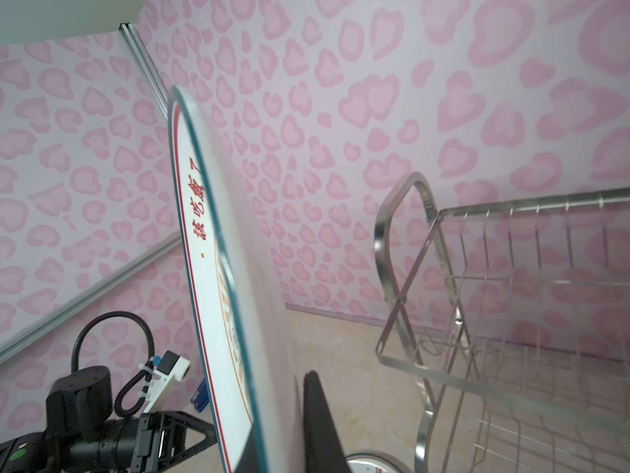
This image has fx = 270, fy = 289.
depth gap pixel (68, 50) vs pixel (189, 427) ... 264 millimetres
farther target (pixel (549, 158), pixel (367, 205)) ... Pixel (367, 205)
shallower of pixel (228, 141) and pixel (501, 133) ... Pixel (501, 133)
pixel (525, 45) range from camera ... 368 millimetres
dist pixel (501, 133) to pixel (367, 205) ... 258 millimetres
